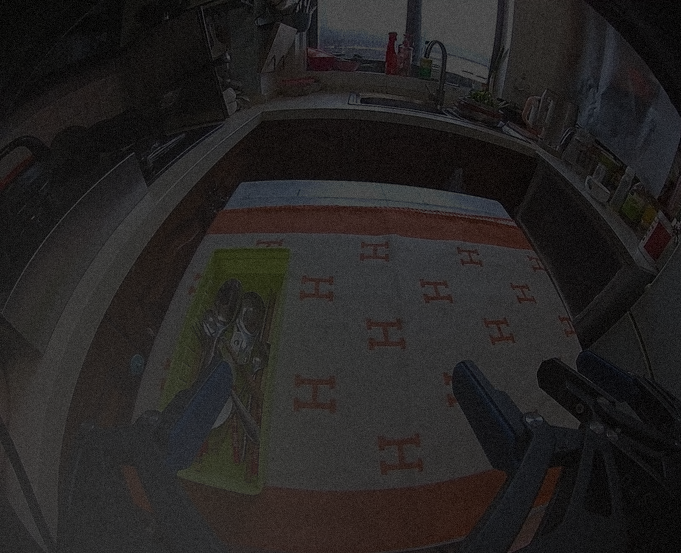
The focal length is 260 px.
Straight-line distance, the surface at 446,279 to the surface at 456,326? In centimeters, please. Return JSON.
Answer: {"estimate_cm": 8.5}
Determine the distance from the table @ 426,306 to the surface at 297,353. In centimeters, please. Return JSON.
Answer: {"estimate_cm": 18.5}
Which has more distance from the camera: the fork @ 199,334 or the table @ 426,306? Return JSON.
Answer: {"estimate": "table"}
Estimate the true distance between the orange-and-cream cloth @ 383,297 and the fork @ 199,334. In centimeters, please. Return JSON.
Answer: {"estimate_cm": 24.7}
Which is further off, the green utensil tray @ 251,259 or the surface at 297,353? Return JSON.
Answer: {"estimate": "green utensil tray @ 251,259"}
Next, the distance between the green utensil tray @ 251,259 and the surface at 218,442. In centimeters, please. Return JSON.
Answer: {"estimate_cm": 24.7}
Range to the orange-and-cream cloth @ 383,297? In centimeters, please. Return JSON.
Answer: {"estimate_cm": 35.8}
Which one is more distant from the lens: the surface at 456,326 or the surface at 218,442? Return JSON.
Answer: {"estimate": "surface at 456,326"}
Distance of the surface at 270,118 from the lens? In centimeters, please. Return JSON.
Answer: {"estimate_cm": 75.5}
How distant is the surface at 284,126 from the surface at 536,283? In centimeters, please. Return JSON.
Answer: {"estimate_cm": 88.9}
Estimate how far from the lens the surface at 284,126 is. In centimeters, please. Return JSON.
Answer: {"estimate_cm": 78.5}
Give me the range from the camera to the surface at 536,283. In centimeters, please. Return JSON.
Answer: {"estimate_cm": 38.8}
